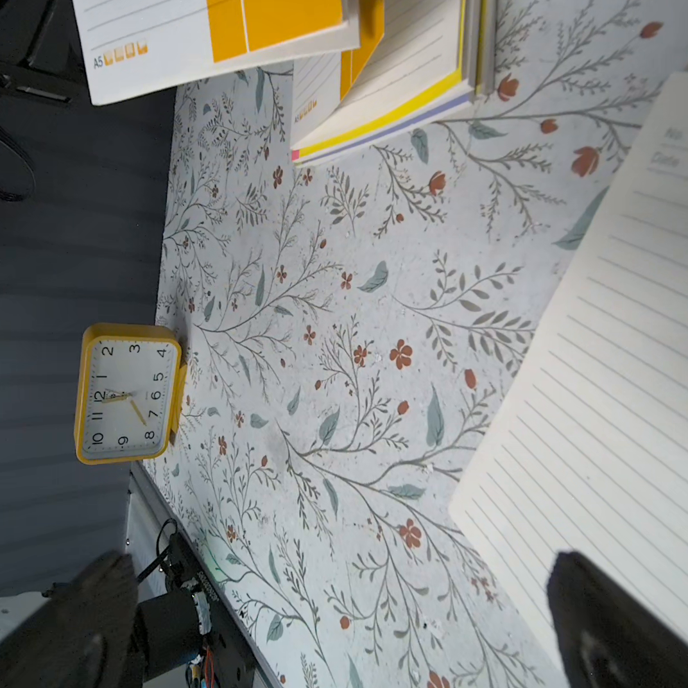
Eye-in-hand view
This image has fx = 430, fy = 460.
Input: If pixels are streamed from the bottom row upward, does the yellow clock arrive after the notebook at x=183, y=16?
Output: no
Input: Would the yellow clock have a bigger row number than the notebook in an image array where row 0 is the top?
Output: yes
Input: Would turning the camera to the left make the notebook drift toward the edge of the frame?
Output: no
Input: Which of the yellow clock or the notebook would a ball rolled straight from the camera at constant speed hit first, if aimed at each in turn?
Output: the notebook
